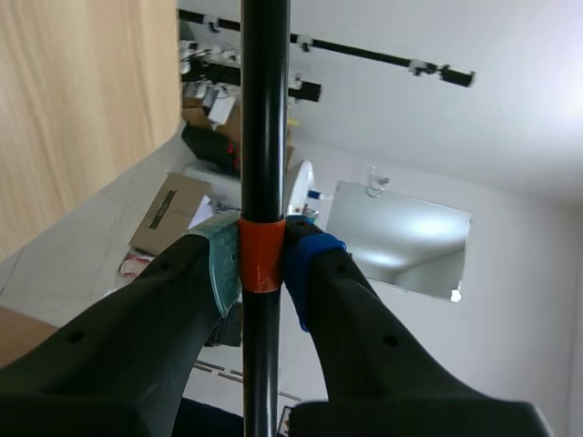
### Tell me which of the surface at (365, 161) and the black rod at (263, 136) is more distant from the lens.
surface at (365, 161)

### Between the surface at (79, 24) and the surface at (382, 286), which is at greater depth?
surface at (382, 286)

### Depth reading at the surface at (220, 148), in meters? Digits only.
2.11

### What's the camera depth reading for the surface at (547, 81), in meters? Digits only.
1.40

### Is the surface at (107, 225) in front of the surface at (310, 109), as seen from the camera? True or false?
true

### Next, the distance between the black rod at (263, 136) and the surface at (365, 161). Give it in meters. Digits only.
2.45

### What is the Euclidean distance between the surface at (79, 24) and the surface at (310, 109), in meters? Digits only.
1.89

